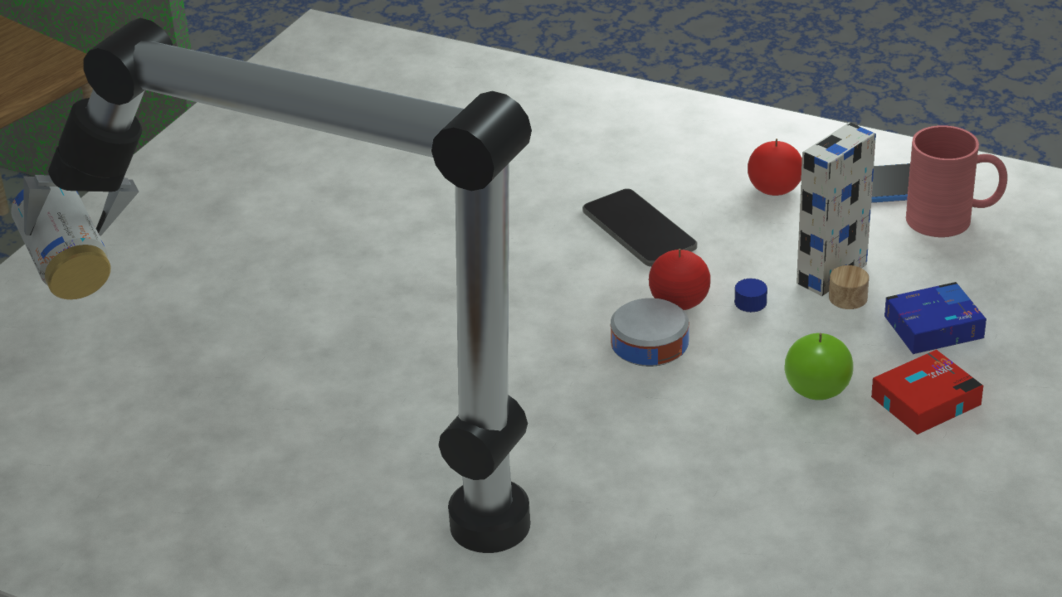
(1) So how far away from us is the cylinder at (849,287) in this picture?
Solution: about 2.18 metres
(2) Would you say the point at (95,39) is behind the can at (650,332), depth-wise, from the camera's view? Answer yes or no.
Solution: yes
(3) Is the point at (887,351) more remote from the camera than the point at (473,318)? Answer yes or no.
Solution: yes
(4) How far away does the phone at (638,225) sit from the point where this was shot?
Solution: about 2.33 metres
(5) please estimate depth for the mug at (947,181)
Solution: about 2.26 metres
